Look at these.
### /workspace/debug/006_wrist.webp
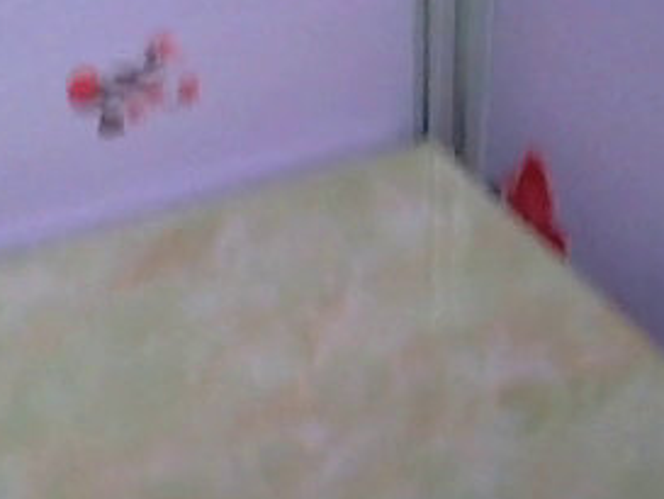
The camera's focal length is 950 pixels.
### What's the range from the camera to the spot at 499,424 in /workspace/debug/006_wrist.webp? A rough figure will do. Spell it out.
three hundred sixty-eight millimetres

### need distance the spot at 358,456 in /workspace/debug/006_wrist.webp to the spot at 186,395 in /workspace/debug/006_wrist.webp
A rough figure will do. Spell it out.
seventy-nine millimetres

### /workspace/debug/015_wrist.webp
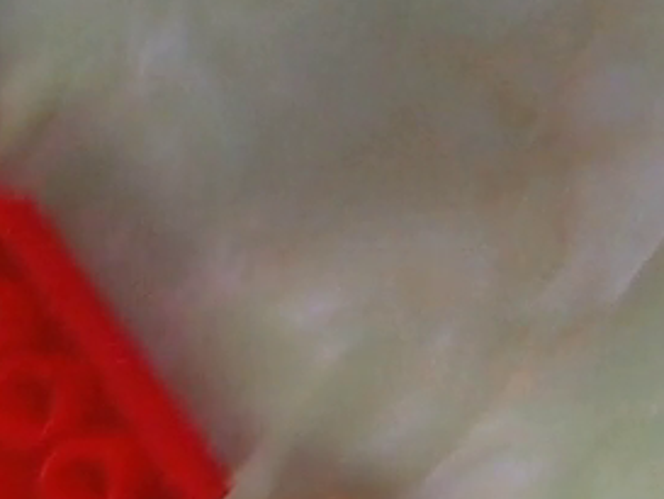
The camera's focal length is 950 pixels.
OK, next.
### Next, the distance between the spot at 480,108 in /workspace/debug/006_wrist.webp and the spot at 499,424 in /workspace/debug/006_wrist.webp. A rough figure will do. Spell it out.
two hundred forty-six millimetres

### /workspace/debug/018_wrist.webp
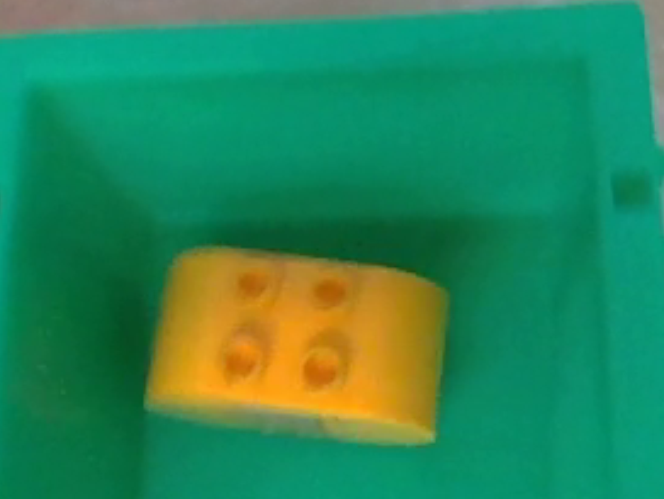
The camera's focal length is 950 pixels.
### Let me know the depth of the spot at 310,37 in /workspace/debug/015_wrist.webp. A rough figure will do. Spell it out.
one hundred sixty-five millimetres

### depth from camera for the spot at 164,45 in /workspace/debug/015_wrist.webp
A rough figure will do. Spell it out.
one hundred sixty-nine millimetres

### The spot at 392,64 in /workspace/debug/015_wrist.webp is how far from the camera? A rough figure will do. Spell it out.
one hundred sixty-three millimetres

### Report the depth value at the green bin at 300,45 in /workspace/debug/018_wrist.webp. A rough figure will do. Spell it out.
one hundred seventy millimetres

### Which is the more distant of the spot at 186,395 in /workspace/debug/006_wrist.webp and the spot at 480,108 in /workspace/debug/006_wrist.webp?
the spot at 480,108 in /workspace/debug/006_wrist.webp

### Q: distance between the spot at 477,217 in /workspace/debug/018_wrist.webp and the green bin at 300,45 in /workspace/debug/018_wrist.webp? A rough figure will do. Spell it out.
seventy-seven millimetres

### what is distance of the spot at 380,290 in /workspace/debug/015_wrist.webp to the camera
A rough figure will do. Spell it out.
one hundred sixty-three millimetres

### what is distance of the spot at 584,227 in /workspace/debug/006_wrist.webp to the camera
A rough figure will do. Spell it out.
five hundred three millimetres

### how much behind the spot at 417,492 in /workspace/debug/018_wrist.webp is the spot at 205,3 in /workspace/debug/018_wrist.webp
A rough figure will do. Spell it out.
fifty-one millimetres

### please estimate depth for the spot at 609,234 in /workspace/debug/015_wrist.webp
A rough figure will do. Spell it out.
one hundred fifty-eight millimetres

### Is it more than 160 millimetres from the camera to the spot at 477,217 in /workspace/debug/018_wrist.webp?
yes

